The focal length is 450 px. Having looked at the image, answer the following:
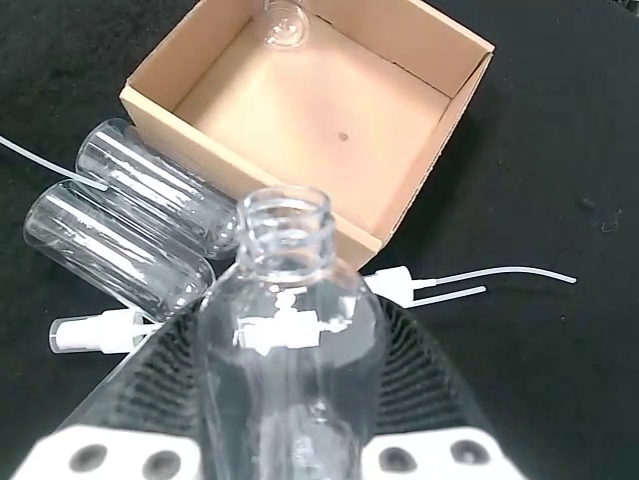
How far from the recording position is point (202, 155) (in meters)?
0.24

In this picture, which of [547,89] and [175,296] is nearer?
[175,296]

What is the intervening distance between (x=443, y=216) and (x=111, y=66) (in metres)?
0.23

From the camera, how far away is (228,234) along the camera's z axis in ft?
0.81

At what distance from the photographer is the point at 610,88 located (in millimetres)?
332

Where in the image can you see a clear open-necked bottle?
[288,290]

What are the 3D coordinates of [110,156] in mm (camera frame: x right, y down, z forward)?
(-113, -44, 253)

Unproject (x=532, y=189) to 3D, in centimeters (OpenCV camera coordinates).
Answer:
(14.5, -3.1, 30.1)

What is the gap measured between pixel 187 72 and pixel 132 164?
0.215 feet

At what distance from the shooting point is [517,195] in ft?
0.98

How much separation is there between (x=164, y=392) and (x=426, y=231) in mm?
220

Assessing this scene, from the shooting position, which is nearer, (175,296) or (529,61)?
(175,296)

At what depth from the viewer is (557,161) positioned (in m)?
0.31

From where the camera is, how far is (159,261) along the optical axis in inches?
9.70

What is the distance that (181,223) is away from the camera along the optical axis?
24.8 cm

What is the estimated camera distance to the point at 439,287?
0.901ft

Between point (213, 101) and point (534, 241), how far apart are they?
22.3 cm
